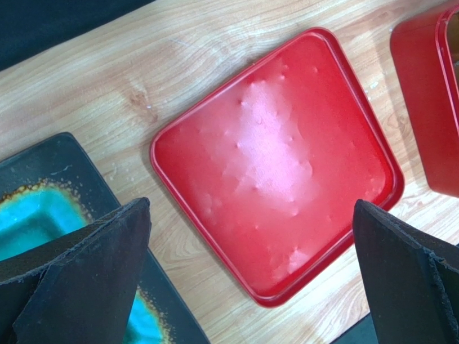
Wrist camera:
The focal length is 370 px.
to line up with the gripper, the teal plate at (14, 228) should go in the frame to the right.
In image terms, the vertical direction the teal plate at (14, 228) must move to reach the flat red lid is up.
Measured against the flat red lid, the teal plate at (14, 228) falls to the left in the image.
